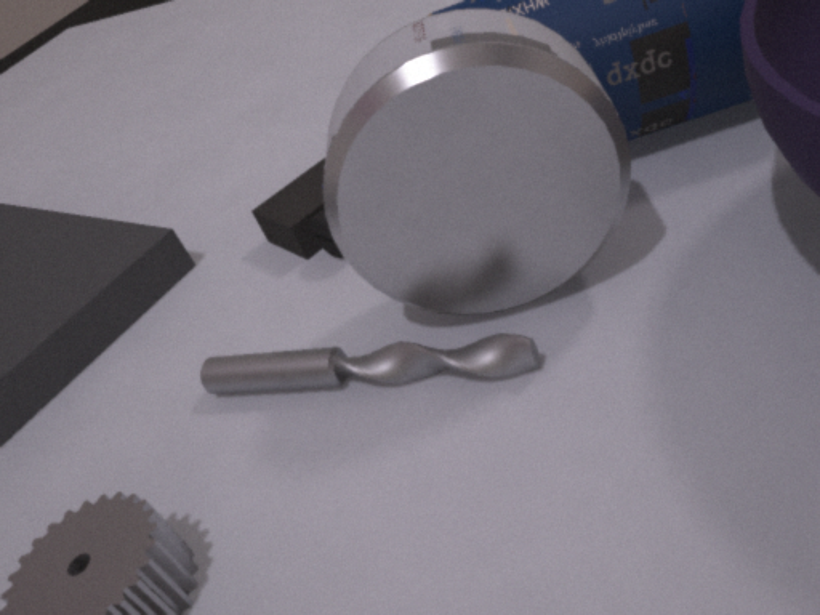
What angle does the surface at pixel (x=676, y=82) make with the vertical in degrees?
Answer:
7°
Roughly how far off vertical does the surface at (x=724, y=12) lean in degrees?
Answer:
23°
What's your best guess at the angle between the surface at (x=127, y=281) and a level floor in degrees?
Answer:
89°
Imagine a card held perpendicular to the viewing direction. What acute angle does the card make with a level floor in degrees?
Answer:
53°
